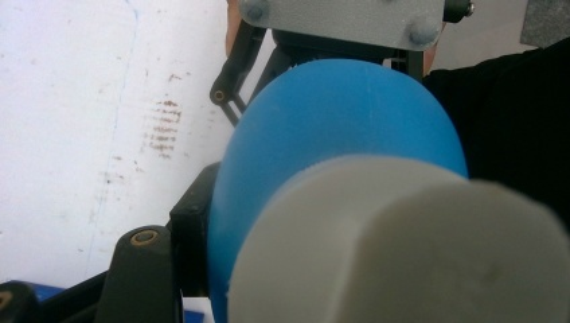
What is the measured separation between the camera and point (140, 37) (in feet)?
1.197

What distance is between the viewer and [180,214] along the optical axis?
0.086 meters

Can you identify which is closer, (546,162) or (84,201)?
(546,162)

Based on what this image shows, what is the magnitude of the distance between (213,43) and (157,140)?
14.1 centimetres

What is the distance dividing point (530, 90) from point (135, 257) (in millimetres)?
400

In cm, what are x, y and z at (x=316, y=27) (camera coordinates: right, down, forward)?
(1.3, -5.6, 12.2)

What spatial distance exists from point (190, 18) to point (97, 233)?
296 millimetres

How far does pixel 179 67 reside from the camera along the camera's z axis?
367mm

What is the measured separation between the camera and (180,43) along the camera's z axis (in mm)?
367

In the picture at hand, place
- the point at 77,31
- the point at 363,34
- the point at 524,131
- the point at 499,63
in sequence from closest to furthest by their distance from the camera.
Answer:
the point at 363,34
the point at 524,131
the point at 77,31
the point at 499,63

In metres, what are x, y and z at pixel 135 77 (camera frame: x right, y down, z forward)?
(-0.189, -0.106, 0.365)

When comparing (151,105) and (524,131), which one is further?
(151,105)

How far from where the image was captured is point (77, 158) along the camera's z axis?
1.197ft

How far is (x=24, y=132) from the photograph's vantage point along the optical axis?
36.3 centimetres

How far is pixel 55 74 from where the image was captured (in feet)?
1.189

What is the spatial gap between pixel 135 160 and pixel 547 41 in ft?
4.778

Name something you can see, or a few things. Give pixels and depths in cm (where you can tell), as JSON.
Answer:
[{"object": "pale cap", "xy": [395, 248]}, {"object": "white mat", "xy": [81, 121], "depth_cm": 36.4}]

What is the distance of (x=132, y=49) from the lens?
0.365 meters
